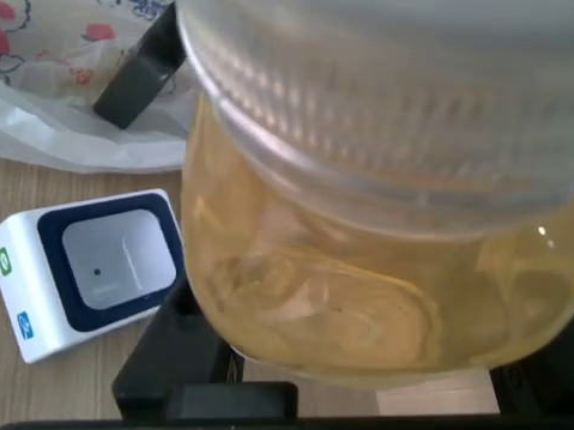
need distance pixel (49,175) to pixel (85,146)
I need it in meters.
~0.052 m.

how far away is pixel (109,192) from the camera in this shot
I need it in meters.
~0.369 m.

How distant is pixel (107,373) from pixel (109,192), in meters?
~0.156 m.

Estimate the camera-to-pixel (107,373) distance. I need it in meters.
~0.322 m.

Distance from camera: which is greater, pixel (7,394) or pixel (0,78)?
Pixel (0,78).

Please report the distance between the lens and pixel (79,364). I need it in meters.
~0.311 m.

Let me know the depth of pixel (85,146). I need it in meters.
~0.315 m.

